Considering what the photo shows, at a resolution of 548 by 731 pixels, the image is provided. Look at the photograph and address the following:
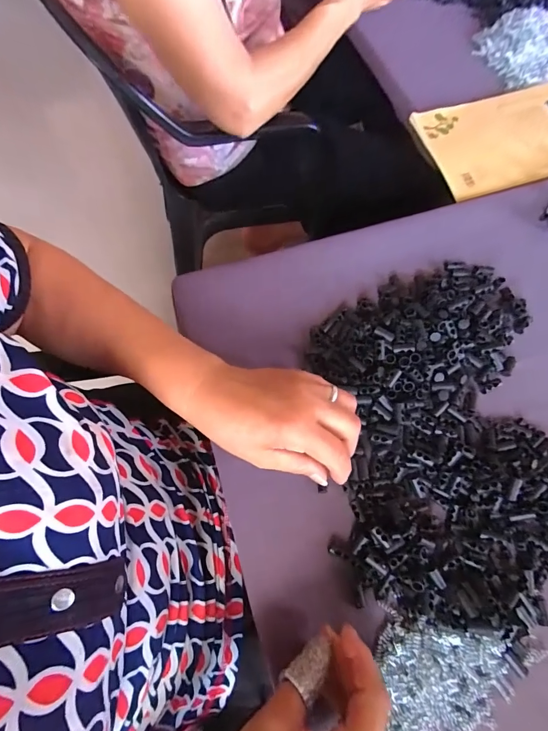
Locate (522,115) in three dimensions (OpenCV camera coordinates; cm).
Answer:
(30.6, -30.4, 51.7)

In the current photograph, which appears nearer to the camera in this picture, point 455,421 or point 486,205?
point 455,421

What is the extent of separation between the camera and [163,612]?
249 mm

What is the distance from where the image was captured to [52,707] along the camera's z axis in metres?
0.149

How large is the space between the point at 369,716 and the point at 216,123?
2.006 ft

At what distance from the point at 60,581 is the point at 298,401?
173 millimetres

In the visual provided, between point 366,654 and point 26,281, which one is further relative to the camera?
point 26,281

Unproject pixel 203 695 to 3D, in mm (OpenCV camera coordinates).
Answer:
(-65, 302, 307)

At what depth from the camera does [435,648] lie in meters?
0.261

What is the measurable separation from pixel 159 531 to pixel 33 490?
121 mm

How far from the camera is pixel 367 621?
277mm

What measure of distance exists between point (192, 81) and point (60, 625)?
1.789 ft

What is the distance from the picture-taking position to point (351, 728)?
0.633ft

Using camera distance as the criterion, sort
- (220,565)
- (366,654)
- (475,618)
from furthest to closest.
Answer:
(220,565) > (475,618) > (366,654)

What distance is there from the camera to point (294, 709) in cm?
20.6

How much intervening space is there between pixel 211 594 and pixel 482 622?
214 millimetres

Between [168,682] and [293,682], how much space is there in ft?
0.386

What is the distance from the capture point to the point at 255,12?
0.579m

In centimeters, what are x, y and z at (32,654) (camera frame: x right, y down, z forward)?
(-11.4, 13.6, 15.5)

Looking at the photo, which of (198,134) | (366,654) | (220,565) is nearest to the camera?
(366,654)

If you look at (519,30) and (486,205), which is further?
(519,30)

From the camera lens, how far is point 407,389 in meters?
0.337

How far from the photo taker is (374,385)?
0.337 meters
